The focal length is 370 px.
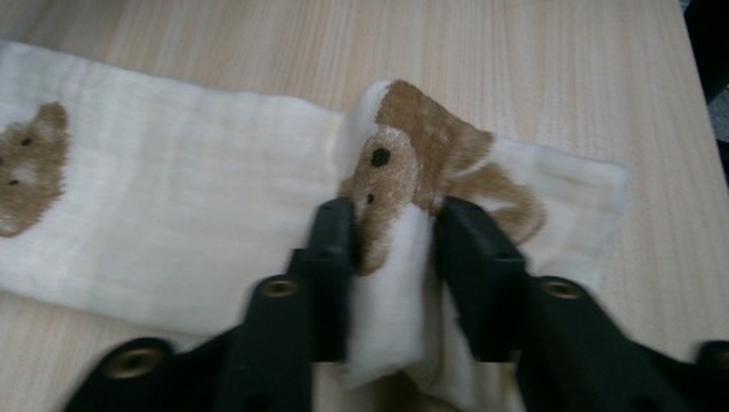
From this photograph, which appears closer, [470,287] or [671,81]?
[470,287]

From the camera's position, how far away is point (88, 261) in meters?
0.113

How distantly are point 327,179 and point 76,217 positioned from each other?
8.1 cm

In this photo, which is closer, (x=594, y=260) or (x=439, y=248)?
(x=439, y=248)

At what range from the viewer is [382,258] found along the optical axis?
87 mm

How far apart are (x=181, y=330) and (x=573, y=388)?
0.099 m

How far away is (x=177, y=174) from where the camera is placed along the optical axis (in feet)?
0.408

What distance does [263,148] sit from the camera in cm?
12.8

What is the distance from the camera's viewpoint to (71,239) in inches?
4.56

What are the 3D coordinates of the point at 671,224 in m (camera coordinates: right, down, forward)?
(0.101, 0.006, 0.122)

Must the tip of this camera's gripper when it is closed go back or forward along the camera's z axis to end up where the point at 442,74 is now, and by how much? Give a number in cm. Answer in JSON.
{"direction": "forward", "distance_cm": 2.7}

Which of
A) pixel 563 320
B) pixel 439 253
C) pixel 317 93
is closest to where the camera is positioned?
pixel 563 320

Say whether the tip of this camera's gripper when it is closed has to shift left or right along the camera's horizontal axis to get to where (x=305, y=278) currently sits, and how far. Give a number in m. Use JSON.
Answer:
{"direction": "left", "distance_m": 0.021}

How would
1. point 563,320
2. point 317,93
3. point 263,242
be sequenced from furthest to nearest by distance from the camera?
point 317,93
point 263,242
point 563,320

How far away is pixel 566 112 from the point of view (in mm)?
136

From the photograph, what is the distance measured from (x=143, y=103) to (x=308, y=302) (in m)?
0.113

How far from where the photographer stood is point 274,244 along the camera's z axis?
11.6 cm

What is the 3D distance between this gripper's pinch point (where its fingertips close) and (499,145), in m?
0.049

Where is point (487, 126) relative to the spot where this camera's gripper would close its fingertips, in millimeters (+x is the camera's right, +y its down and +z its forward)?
(34, -36, 20)

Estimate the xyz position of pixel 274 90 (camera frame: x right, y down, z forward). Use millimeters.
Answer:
(-33, -43, 137)

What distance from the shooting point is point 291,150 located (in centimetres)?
12.8

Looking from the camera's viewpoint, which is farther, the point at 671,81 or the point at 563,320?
the point at 671,81

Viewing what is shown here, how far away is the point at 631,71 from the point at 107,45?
0.668 feet

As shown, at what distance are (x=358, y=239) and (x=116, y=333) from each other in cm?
7.7

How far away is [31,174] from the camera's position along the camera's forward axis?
12.4 cm

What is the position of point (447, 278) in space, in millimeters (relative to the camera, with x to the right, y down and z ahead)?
(20, 18, 90)

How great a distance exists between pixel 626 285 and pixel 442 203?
6.8 centimetres
